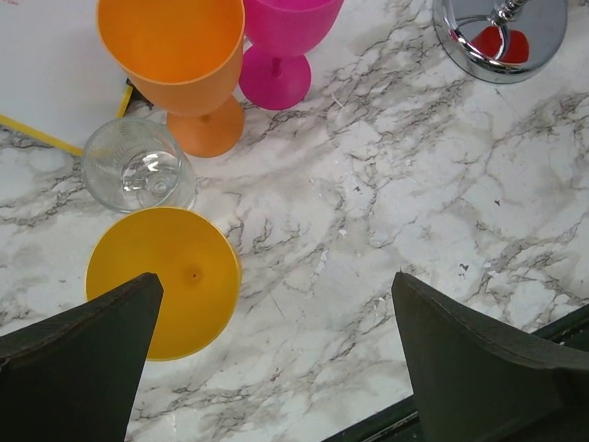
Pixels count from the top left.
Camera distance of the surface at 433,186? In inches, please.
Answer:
It's 16.2 inches away.
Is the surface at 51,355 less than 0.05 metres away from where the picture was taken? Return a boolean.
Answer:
false
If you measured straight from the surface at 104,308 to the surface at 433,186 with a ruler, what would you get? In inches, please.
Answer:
That's roughly 14.5 inches.
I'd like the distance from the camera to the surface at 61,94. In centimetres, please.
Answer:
31.6 centimetres, roughly.
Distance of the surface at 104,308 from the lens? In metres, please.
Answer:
The surface at 104,308 sits about 0.106 metres away.
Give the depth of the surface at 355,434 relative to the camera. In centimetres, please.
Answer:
37.5 centimetres from the camera.
